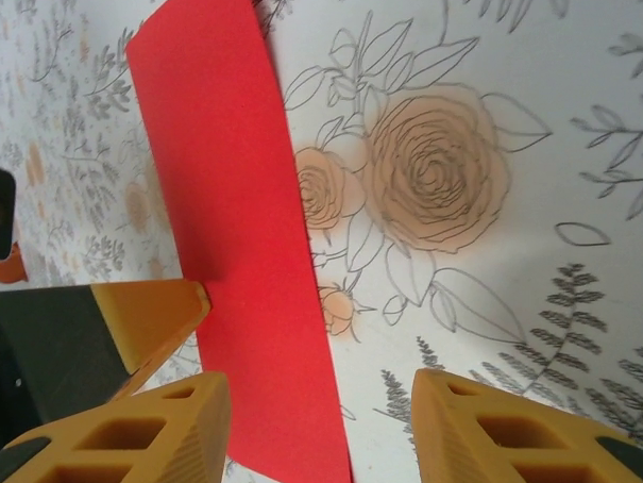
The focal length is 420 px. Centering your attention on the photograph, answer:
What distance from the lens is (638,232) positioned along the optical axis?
75 millimetres

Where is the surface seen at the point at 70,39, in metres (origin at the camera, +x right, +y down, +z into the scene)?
(-0.154, -0.124, 0.253)

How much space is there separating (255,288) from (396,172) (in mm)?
81

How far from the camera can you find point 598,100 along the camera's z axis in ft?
0.246

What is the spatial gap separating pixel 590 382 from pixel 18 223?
623 mm

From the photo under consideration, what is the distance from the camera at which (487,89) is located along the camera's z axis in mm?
88

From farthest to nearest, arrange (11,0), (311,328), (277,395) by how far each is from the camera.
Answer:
1. (11,0)
2. (277,395)
3. (311,328)

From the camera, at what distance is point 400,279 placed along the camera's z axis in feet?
0.381

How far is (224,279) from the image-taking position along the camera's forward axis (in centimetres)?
18.1

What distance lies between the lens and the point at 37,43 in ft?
0.987

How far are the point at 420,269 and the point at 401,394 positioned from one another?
41 mm

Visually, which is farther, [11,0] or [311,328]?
[11,0]

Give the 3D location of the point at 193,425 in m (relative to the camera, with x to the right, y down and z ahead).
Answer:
(-0.021, 0.031, 0.070)

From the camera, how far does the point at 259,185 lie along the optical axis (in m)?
0.148

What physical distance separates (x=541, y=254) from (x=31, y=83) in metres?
0.402

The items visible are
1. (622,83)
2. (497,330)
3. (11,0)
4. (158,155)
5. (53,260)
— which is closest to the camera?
(622,83)

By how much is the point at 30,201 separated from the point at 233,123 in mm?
405

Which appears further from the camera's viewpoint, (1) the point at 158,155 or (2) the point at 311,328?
(1) the point at 158,155

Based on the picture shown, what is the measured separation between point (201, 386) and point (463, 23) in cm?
9.3

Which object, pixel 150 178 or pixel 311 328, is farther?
pixel 150 178

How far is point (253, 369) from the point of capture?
7.13 inches

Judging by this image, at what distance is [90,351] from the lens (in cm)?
14.5

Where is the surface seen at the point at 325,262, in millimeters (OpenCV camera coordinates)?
(1, 7, 136)
